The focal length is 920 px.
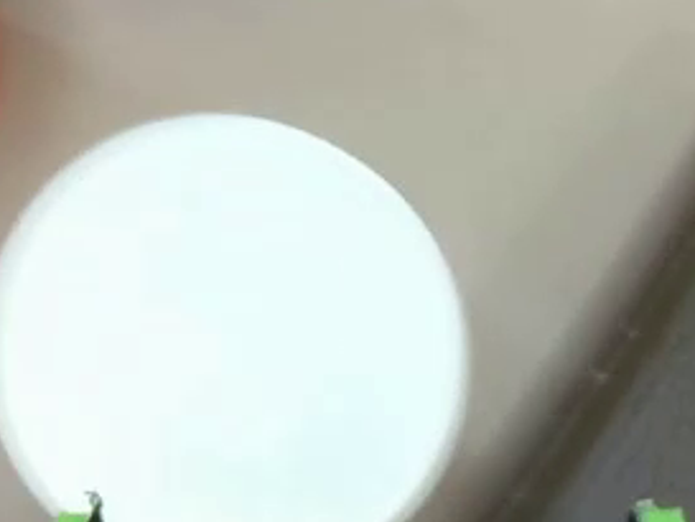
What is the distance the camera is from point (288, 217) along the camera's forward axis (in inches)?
8.77

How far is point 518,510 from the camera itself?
10.27 inches

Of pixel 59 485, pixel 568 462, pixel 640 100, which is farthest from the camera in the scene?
pixel 640 100

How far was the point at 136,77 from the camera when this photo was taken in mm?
283

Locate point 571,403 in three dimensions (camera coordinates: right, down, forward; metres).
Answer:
(0.068, 0.043, 0.270)

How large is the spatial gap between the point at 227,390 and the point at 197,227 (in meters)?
0.040

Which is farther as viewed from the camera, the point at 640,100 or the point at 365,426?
the point at 640,100

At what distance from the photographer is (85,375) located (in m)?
0.212

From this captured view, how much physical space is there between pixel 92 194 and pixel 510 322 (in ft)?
0.430

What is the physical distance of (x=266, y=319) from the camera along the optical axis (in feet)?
0.717

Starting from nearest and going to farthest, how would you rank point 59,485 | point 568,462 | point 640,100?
point 59,485, point 568,462, point 640,100

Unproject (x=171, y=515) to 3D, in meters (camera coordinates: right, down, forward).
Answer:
(-0.041, 0.060, 0.208)

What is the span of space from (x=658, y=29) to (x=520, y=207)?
0.282ft

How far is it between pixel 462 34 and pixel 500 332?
3.87 inches

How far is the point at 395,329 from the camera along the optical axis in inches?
8.66

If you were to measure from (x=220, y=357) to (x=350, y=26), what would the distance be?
0.422 ft

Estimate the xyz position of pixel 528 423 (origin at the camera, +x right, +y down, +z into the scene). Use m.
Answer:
(0.055, 0.049, 0.272)

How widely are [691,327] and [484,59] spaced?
0.109 m

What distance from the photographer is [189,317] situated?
0.217 m

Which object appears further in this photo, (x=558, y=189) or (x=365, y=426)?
(x=558, y=189)

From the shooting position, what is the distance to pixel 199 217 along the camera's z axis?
22.1cm

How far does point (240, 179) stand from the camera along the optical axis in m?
0.223
